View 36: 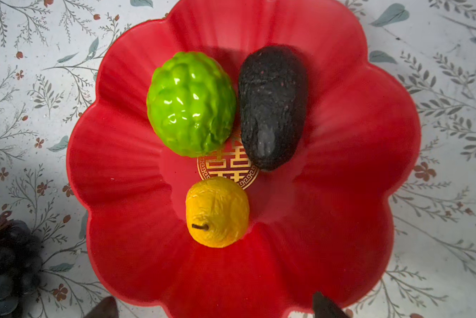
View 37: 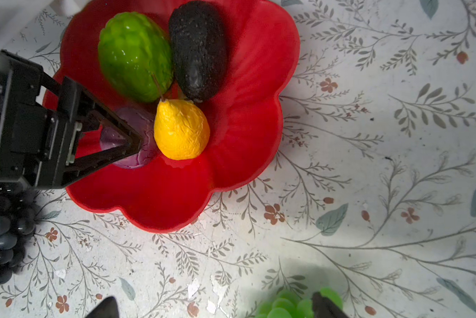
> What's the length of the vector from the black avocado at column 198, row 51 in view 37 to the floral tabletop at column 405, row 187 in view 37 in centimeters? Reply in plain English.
Estimated: 21 centimeters.
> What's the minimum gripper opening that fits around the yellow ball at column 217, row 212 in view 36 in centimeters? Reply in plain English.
Maybe 5 centimeters.
